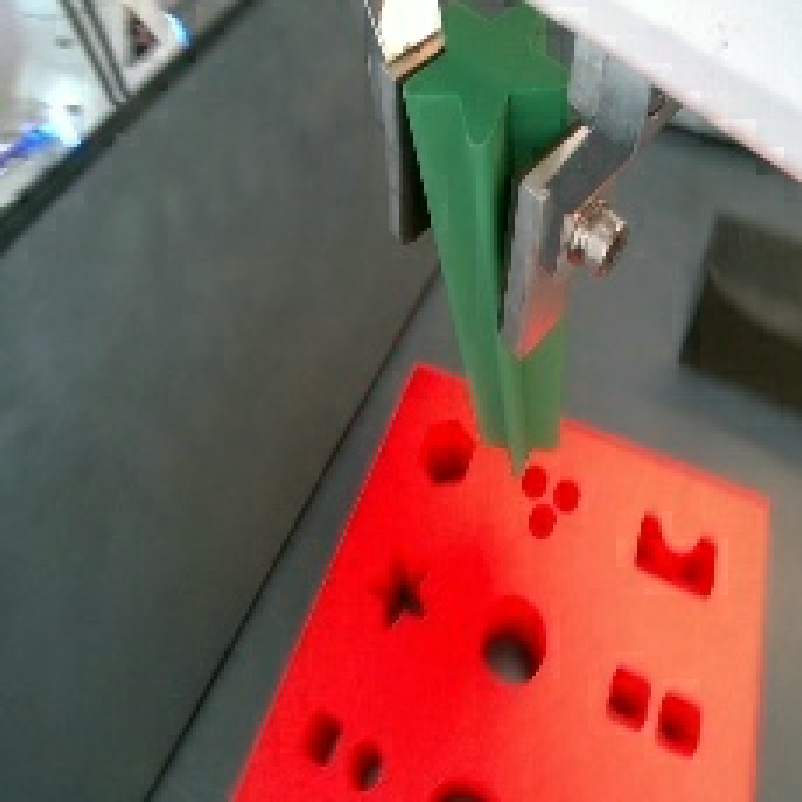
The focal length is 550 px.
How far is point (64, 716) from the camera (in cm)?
29.0
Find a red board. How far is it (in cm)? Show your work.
Pixel: (576, 639)
Endpoints: (319, 593), (760, 613)
Span in the image = √((760 - 319)² + (613 - 593)²) = 441 px
True span ≈ 24.2 cm
Depth = focal length · true span / span in the image = 550 · 24.2 / 441 = 30.2 cm
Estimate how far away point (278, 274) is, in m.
0.392
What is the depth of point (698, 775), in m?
0.260
